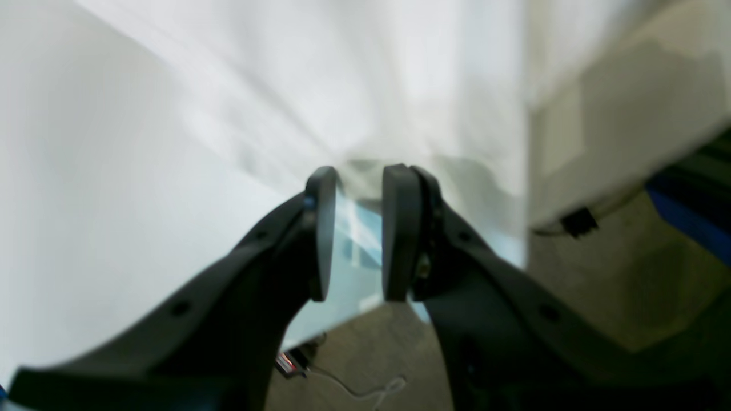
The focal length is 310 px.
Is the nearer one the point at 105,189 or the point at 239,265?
the point at 239,265

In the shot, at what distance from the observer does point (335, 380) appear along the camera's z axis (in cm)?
98.1

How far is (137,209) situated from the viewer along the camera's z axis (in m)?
0.158

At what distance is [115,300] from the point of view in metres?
0.182

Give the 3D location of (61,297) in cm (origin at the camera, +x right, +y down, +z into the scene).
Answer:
(-18.7, 5.3, 18.3)

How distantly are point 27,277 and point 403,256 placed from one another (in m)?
0.231

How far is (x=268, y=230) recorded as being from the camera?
8.7 centimetres

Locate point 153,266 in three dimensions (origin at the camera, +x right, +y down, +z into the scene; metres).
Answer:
(-0.120, 0.032, 0.170)

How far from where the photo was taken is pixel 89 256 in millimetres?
170

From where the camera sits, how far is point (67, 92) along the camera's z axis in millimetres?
134

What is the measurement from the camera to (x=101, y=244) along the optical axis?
166 mm

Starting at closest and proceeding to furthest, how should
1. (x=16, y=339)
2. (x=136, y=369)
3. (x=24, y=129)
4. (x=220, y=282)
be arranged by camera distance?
(x=136, y=369) < (x=220, y=282) < (x=24, y=129) < (x=16, y=339)

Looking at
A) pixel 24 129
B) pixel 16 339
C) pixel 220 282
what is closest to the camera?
pixel 220 282

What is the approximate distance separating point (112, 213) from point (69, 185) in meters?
0.022

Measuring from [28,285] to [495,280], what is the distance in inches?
10.18

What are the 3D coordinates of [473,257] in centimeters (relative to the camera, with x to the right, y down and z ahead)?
(2.5, 1.2, 7.6)

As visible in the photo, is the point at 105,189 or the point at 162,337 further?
the point at 105,189

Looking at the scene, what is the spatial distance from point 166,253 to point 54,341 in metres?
0.121

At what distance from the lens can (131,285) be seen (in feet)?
0.578

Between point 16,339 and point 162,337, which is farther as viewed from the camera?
point 16,339

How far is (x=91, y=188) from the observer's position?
152 millimetres

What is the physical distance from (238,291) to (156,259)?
13.4cm

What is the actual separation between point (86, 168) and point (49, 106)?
29 millimetres
